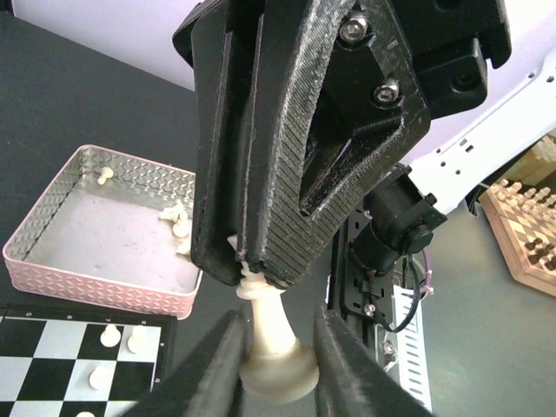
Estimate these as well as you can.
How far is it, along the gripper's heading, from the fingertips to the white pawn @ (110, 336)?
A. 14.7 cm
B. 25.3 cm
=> A. 14.7 cm
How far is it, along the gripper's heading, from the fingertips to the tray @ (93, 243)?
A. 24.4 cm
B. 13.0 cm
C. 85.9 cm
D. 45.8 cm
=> A. 24.4 cm
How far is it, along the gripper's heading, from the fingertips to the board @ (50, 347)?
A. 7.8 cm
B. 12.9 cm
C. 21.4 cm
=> B. 12.9 cm
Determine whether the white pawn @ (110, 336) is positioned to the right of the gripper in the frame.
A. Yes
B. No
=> B. No
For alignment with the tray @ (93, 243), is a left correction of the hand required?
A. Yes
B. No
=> A. Yes
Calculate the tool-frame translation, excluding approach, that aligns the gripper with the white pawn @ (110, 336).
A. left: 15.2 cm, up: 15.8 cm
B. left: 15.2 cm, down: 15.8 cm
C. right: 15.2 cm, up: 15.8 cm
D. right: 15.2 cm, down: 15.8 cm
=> B. left: 15.2 cm, down: 15.8 cm
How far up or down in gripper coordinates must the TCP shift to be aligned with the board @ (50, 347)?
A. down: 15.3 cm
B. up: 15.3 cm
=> A. down: 15.3 cm
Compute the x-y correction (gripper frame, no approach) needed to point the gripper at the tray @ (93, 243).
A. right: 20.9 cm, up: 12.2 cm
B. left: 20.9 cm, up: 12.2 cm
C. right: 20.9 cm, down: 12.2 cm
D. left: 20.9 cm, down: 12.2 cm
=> D. left: 20.9 cm, down: 12.2 cm
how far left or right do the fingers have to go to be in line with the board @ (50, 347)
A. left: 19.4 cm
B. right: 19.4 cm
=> A. left: 19.4 cm
